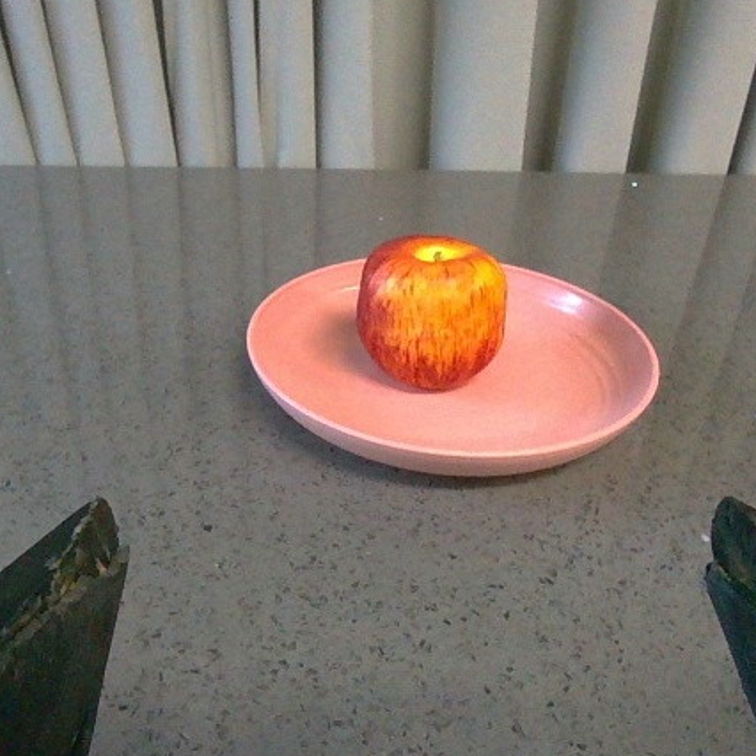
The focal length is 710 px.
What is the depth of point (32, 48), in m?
0.65
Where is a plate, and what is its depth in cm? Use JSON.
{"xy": [570, 380], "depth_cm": 34.6}
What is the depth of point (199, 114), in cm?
68.4
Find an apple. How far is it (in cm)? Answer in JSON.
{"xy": [432, 304], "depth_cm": 30.4}
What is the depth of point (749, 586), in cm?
8.9
